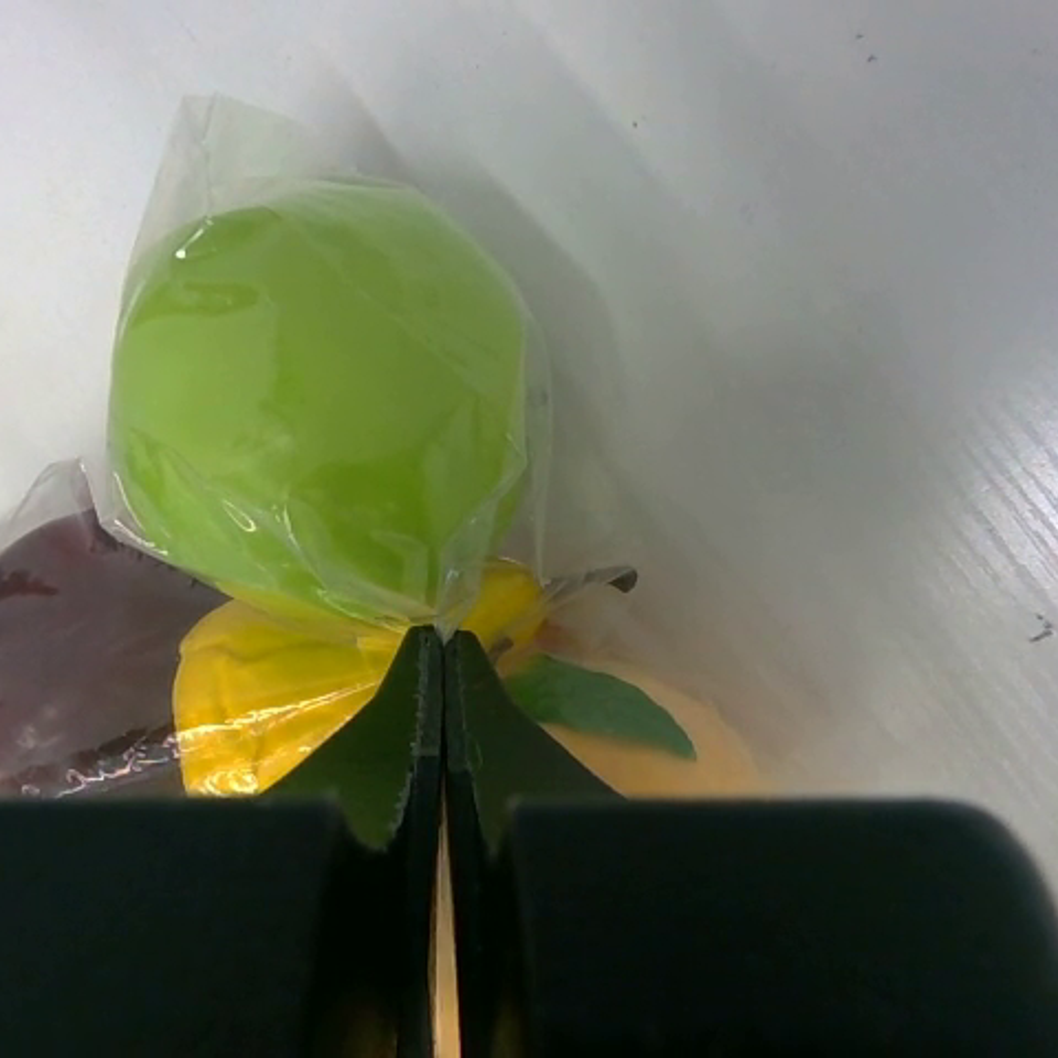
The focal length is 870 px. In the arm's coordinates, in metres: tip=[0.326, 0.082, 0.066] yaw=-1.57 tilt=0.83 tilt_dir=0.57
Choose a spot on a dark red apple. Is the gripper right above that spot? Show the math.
Dark red apple: pixel (45, 666)
Where the gripper would land: (567, 582)
Error right in the image ≈ -0.106 m
Error up in the image ≈ -0.020 m
Image right, in the arm's axes = (cos(yaw), sin(yaw)) = (cos(-1.57), sin(-1.57)) = (0.001, -1.000)
Image up, in the arm's axes = (-sin(yaw), cos(yaw)) = (1.000, 0.001)
Move = error right * image right + error up * image up = -0.106 * (0.001, -1.000) + (-0.020) * (1.000, 0.001) = (-0.020, 0.106) m
Target = tip + move = (0.326, 0.082) + (-0.020, 0.106) = (0.306, 0.188) m
Distance to move = sqrt((-0.020)^2 + 0.106^2) = 0.108 m
Lined up (within 0.02 m)? 0.108 >= 0.02, so no
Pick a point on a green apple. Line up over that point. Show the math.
Green apple: pixel (320, 446)
Where the gripper would land: (567, 582)
Error right in the image ≈ -0.010 m
Error up in the image ≈ 0.036 m
Image right, in the arm's axes = (cos(yaw), sin(yaw)) = (cos(-1.57), sin(-1.57)) = (0.001, -1.000)
Image up, in the arm's axes = (-sin(yaw), cos(yaw)) = (1.000, 0.001)
Move = error right * image right + error up * image up = -0.010 * (0.001, -1.000) + 0.036 * (1.000, 0.001) = (0.036, 0.010) m
Target = tip + move = (0.326, 0.082) + (0.036, 0.010) = (0.362, 0.092) m
Distance to move = sqrt(0.036^2 + 0.010^2) = 0.037 m
Already lined up (within 0.02 m)? 0.037 >= 0.02, so no
